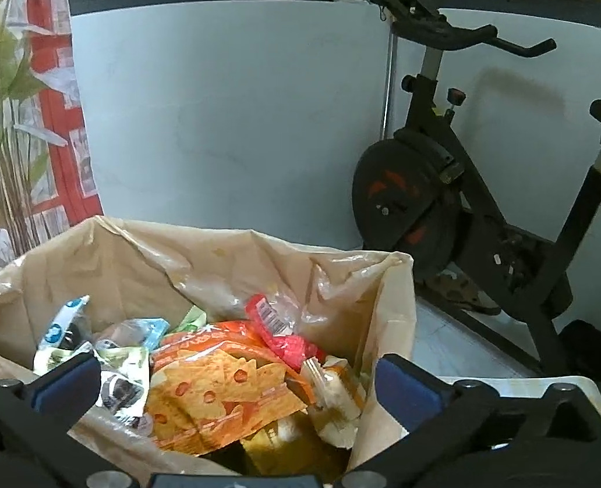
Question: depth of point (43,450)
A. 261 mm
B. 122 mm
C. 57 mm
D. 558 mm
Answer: C

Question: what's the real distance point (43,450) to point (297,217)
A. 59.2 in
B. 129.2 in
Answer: A

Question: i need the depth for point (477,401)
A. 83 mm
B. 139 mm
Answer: A

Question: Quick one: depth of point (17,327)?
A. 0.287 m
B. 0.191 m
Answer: A

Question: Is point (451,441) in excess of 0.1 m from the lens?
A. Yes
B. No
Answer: B

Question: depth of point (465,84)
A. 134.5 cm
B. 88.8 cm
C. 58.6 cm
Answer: A

